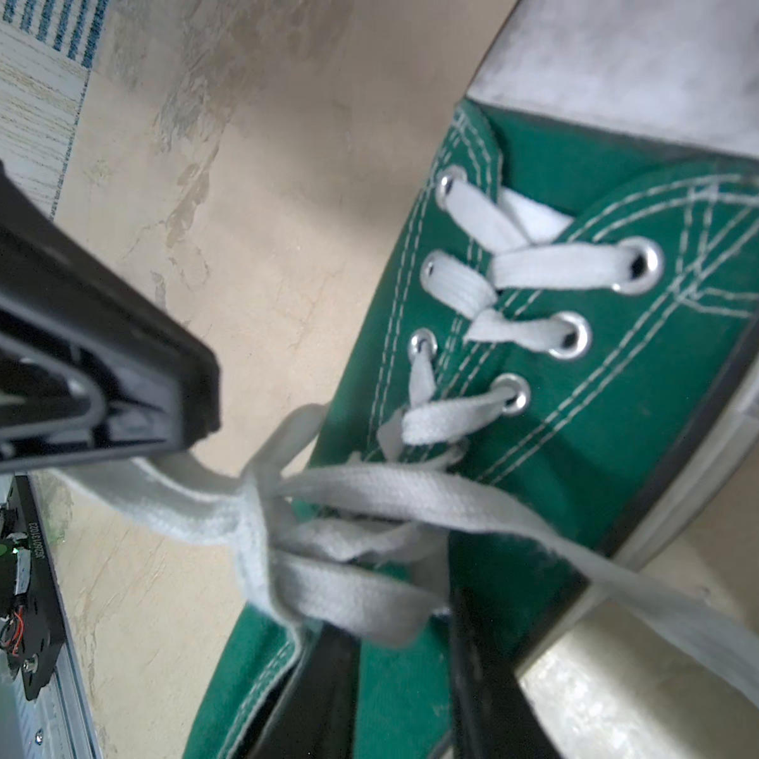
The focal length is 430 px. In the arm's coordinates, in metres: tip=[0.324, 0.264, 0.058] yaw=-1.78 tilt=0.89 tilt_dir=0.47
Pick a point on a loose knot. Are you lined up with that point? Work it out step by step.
Loose knot: pixel (255, 518)
Going straight down, the gripper lands at: (425, 607)
Offset right in the picture ≈ -0.008 m
Offset up in the picture ≈ 0.023 m
Picture right, in the arm's axes = (cos(yaw), sin(yaw)) = (cos(-1.78), sin(-1.78)) = (-0.208, -0.978)
Picture up, in the arm's axes = (-sin(yaw), cos(yaw)) = (0.978, -0.208)
Move = offset right · picture right + offset up · picture up = -0.008 · (-0.208, -0.978) + 0.023 · (0.978, -0.208) = (0.024, 0.003) m
New position = tip + move = (0.324, 0.264) + (0.024, 0.003) = (0.348, 0.267) m
Length of the move = √(0.024² + 0.003²) = 0.024 m
Lined up (within 0.02 m)? 0.024 ≥ 0.02, so no
